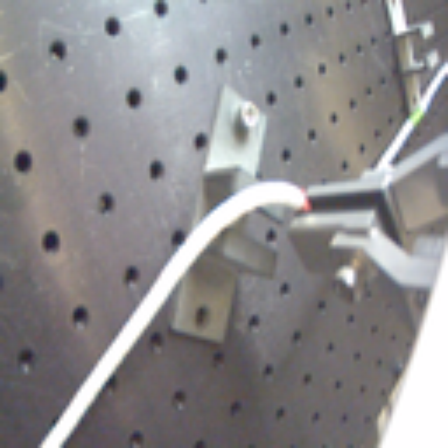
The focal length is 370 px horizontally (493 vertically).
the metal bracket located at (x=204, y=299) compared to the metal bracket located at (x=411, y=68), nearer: the metal bracket located at (x=204, y=299)
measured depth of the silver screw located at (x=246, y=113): 17.4 centimetres
